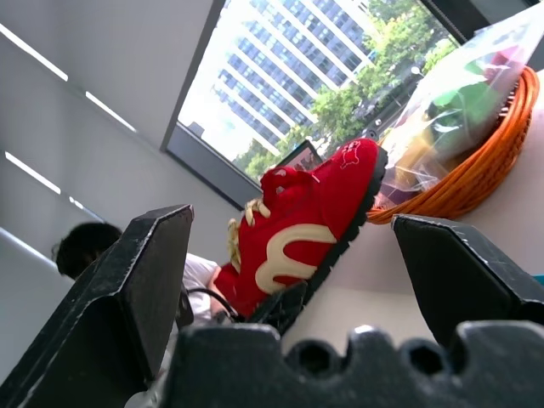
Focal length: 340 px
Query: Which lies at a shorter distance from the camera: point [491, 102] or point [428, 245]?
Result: point [428, 245]
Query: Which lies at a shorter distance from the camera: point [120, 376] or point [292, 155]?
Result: point [120, 376]
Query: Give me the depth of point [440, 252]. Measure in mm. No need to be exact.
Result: ~78 mm
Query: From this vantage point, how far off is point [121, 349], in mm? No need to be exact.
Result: ~62 mm
